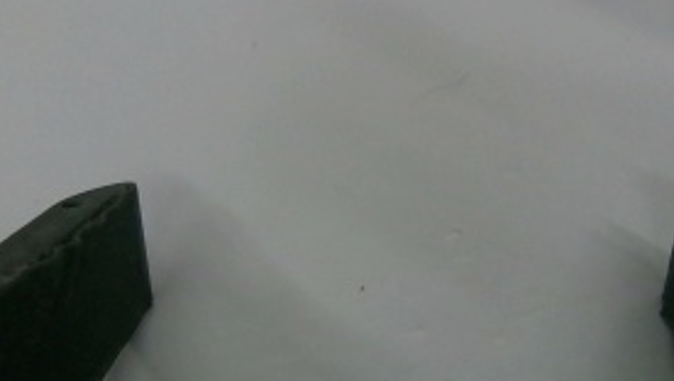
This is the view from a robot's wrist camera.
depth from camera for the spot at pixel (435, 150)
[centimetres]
11.1cm

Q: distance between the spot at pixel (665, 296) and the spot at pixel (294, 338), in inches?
2.6in

